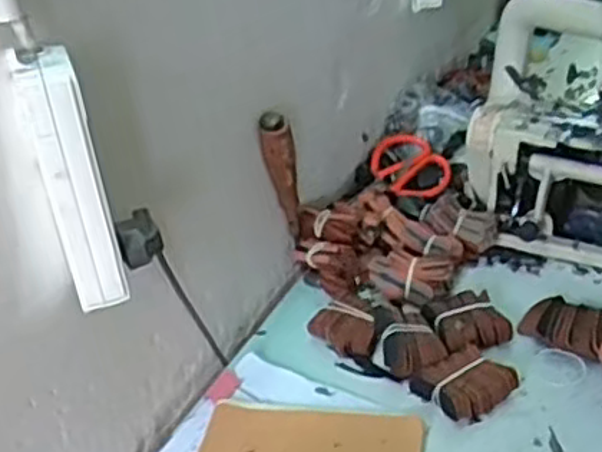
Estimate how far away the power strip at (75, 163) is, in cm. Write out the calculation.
Endpoints: (36, 50), (106, 309)
Actual span: about 17.6 cm
Span in pixels = sqrt((106 - 36)^2 + (309 - 50)^2) = 268 px
Focal length: about 820 px
Distance = focal length * actual span / span in pixels = 820 * 17.6 / 268 = 53.9 cm
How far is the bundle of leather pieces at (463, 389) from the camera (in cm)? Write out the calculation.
Endpoints: (408, 381), (518, 386)
Actual span: about 10.8 cm
Span in pixels = sqrt((518 - 408)^2 + (386 - 381)^2) = 110 px
Distance = focal length * actual span / span in pixels = 820 * 10.8 / 110 = 80.5 cm
